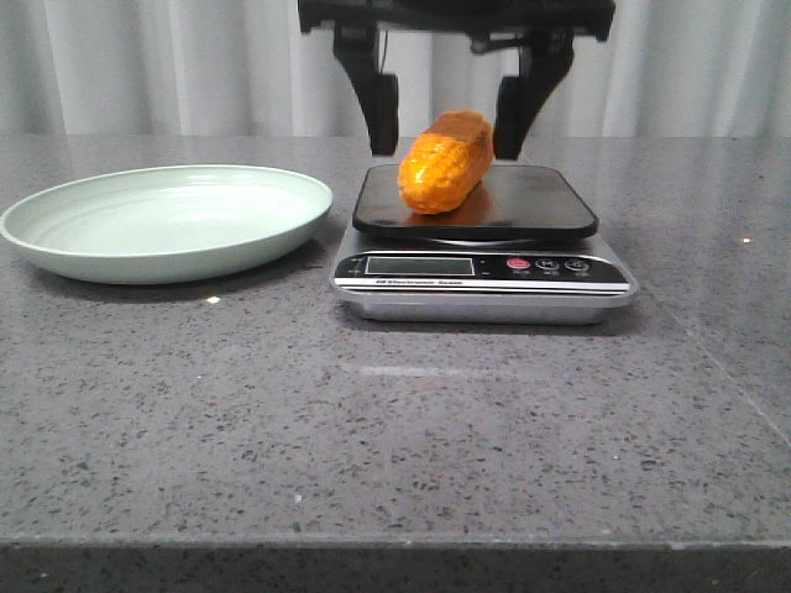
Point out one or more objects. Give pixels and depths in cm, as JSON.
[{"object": "pale green plate", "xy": [101, 229], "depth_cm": 42.5}]
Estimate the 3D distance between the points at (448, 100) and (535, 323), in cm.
60.0
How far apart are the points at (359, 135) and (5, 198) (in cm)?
47.5
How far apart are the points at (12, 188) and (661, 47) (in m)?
0.88
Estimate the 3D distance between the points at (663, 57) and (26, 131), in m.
0.84
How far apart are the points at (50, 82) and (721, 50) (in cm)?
88.0
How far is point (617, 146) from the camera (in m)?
0.77
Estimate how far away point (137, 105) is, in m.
0.80
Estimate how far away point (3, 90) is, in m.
0.77
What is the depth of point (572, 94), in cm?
81.3
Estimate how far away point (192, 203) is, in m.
0.47
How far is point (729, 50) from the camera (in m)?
0.73
